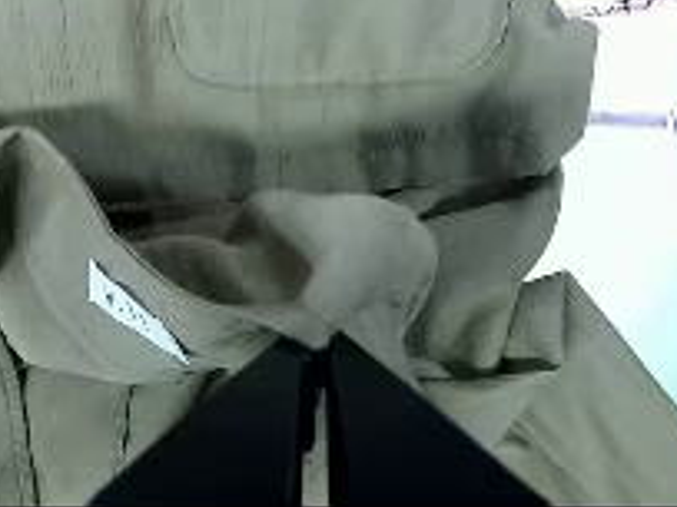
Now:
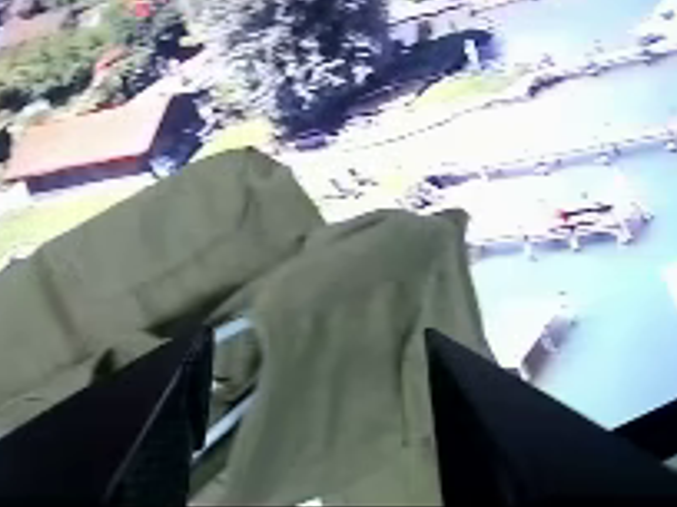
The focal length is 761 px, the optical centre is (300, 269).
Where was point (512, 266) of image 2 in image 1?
out of view
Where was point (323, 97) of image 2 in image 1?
out of view
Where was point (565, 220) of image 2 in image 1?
out of view
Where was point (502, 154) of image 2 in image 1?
out of view
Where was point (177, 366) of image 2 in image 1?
on the gripper
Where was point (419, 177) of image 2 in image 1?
out of view
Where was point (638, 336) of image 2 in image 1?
out of view
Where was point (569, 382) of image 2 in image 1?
out of view
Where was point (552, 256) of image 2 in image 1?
out of view
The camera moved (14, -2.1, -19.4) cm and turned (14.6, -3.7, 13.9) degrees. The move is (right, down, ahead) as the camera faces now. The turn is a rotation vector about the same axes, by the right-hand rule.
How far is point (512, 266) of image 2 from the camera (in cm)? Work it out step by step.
Match in image 1: out of view, so can't triangulate
Depth ≈ 54.1 cm
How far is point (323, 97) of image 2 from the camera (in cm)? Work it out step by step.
Match in image 1: out of view, so can't triangulate
Depth ≈ 57.5 cm
